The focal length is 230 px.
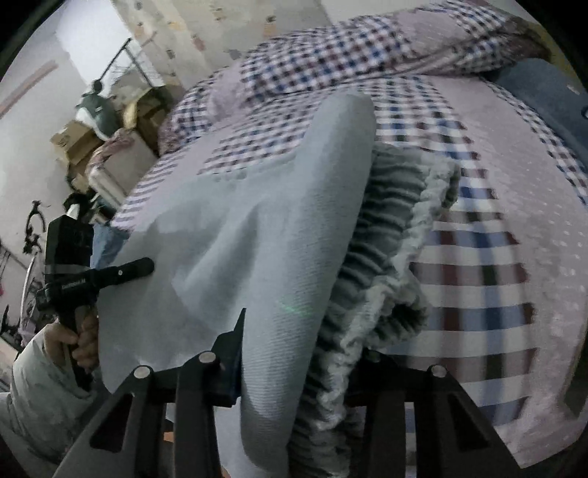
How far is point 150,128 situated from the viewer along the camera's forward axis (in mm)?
1165

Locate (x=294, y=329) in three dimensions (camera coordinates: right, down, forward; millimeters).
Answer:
(1, 22, 65)

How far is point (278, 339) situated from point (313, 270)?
23 millimetres

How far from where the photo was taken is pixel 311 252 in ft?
0.225

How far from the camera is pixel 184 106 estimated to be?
82.5 cm

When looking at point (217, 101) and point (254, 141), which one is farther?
point (217, 101)

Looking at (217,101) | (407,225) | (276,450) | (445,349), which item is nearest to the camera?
(276,450)

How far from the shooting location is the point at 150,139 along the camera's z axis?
1220mm

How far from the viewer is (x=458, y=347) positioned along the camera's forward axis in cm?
15.7

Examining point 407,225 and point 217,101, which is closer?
point 407,225

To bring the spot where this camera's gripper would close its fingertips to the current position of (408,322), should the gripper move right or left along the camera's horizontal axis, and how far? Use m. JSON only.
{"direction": "right", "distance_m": 0.051}

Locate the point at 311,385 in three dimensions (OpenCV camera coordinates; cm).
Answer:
(0.7, 4.5, 6.9)

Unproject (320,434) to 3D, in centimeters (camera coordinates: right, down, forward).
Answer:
(1.1, 6.4, 6.3)

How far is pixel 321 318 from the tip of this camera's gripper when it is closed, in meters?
0.064

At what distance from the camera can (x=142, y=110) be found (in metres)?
1.062

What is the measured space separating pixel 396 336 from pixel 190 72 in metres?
1.731

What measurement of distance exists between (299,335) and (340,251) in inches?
1.15

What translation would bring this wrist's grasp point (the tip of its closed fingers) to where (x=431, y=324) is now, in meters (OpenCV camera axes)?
(0.135, 0.030, 0.051)

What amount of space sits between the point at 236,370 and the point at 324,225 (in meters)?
0.058

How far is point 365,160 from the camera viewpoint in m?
0.076

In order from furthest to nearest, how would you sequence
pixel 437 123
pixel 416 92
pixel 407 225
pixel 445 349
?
pixel 416 92, pixel 437 123, pixel 445 349, pixel 407 225

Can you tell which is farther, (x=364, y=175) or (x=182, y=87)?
(x=182, y=87)

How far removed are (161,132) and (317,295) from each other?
4.267 ft

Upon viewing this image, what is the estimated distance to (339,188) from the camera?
0.071 m

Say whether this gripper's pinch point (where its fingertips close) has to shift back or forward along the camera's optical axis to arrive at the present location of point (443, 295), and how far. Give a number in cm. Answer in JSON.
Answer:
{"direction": "forward", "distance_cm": 6.1}

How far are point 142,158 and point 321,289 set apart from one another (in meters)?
1.652

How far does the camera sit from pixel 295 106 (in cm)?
61.2
